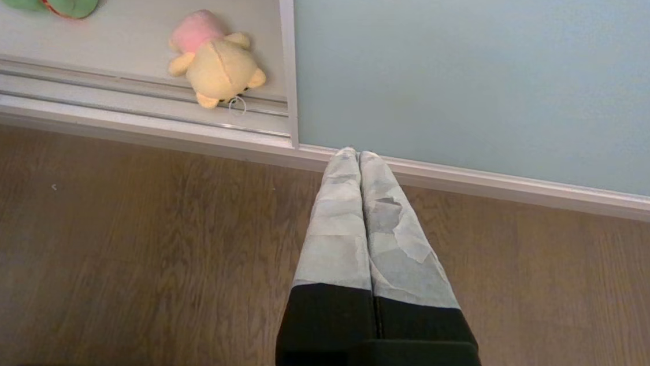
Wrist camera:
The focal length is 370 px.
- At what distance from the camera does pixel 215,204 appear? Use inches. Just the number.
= 27.8
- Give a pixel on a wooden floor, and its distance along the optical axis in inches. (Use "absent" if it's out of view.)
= 124,232, 26.7 inches
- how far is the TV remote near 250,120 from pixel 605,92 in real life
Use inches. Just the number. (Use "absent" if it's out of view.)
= absent
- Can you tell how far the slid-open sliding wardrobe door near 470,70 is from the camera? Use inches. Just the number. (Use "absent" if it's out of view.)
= 16.3
